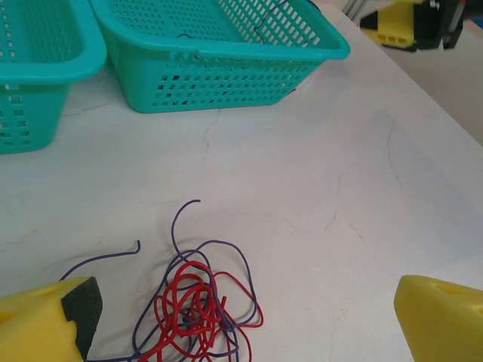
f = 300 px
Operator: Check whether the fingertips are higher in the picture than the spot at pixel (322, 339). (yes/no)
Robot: Yes.
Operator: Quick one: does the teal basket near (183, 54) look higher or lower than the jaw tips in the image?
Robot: Higher.
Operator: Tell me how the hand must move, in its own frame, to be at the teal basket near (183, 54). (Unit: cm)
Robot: left: 4.7 / up: 6.1 / forward: 17.6
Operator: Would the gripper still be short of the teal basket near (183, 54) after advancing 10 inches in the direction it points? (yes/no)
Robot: No.
